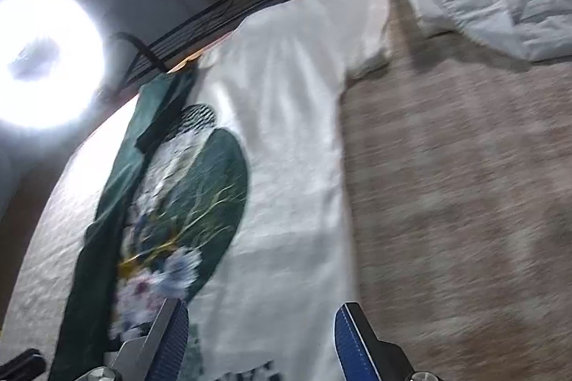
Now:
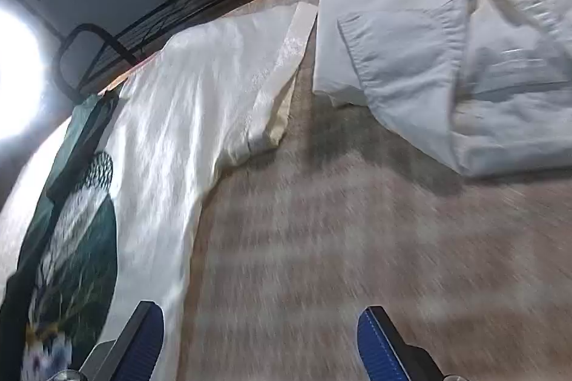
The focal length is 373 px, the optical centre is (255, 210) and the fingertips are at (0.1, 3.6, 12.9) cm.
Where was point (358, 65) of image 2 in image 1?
[444, 4]
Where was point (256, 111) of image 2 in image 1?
[365, 44]
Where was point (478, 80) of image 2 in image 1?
[522, 10]
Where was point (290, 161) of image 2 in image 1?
[403, 69]
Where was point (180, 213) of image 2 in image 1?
[315, 117]
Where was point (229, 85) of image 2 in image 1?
[327, 36]
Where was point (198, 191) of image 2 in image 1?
[332, 97]
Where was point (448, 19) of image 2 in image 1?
out of view
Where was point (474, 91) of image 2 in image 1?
[521, 17]
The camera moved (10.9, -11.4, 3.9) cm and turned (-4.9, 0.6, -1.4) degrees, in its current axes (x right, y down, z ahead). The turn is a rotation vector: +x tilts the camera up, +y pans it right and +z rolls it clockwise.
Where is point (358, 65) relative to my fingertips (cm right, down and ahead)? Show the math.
In image 1: (444, 4)
Lens distortion: too large to triangulate
Depth ≈ 21.6 cm
Right of the camera ≈ 6.5 cm
Down from the camera ≈ -9.2 cm
Offset = (right, down, depth) − fingertips = (6.5, -9.2, 21.6) − (0.1, 3.6, 12.9) = (6.4, -12.8, 8.7) cm
If I closed now, would that point be between the fingertips? no
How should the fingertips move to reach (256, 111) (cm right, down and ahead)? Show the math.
In image 1: (365, 44)
Lens distortion: too large to triangulate
Depth ≈ 27.7 cm
Right of the camera ≈ 0.1 cm
Down from the camera ≈ -7.5 cm
Offset = (right, down, depth) − fingertips = (0.1, -7.5, 27.7) − (0.1, 3.6, 12.9) = (0.0, -11.1, 14.8) cm
If I closed now, would that point be between the fingertips? no
